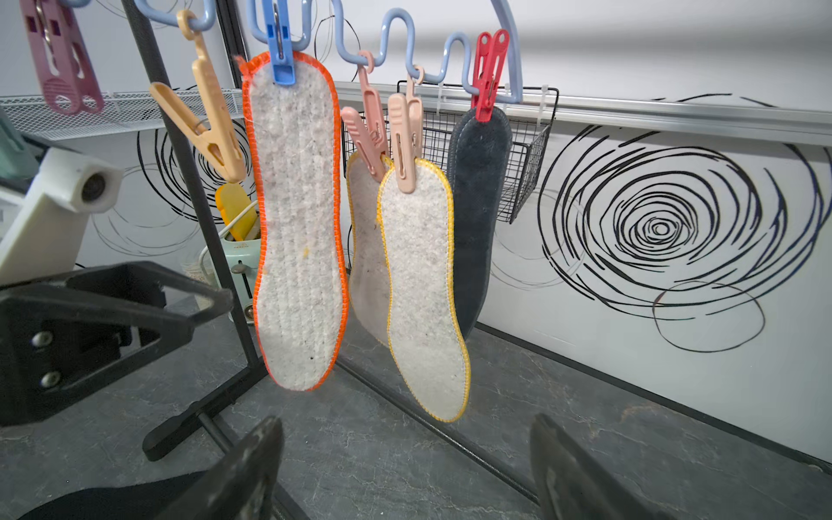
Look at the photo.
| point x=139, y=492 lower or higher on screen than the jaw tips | lower |
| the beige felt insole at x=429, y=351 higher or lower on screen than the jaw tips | higher |
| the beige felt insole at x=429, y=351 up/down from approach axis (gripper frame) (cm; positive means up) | -8.9 |
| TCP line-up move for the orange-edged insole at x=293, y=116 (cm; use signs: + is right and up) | -7.5, +8.1 |
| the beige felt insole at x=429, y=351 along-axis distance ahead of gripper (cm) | 12.8 |
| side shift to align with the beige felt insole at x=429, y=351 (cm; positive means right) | +1.7 |
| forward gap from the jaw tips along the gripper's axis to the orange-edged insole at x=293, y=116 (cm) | 14.0 |
